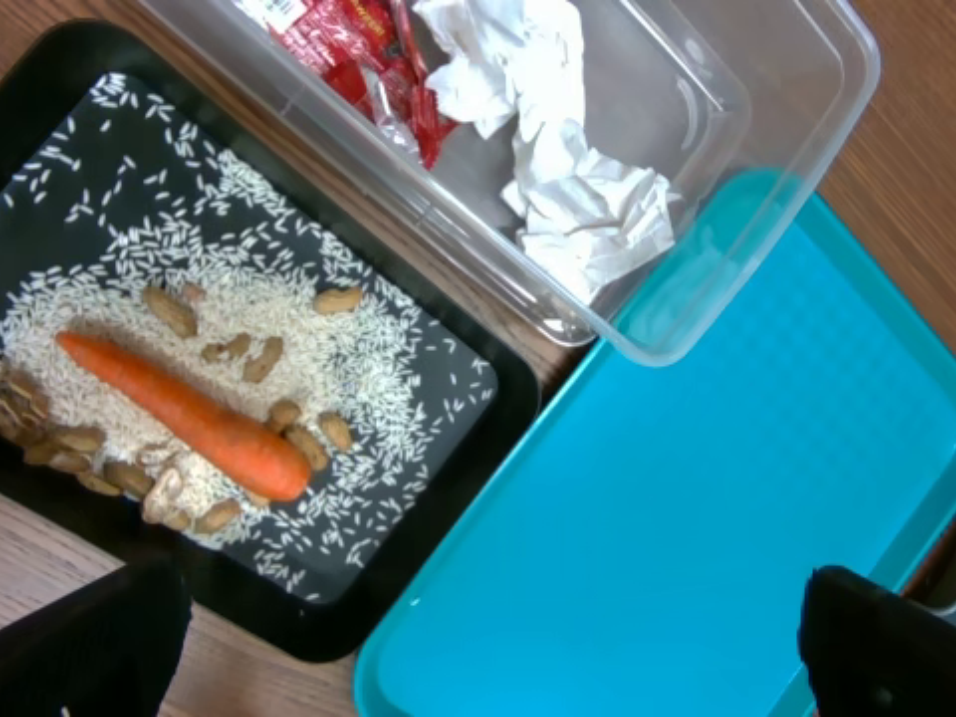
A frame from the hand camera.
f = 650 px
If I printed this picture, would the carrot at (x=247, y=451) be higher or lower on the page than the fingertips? higher
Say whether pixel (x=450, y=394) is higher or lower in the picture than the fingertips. higher
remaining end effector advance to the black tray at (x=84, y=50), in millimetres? ~242 mm
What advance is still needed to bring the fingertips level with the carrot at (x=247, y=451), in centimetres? ~18.5 cm
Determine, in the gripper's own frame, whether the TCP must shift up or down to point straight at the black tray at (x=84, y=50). up
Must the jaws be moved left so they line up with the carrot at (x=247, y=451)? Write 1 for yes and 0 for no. 1
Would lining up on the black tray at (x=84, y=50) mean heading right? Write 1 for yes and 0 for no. 0
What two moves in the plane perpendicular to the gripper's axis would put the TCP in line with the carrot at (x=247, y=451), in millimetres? left 118 mm, down 102 mm
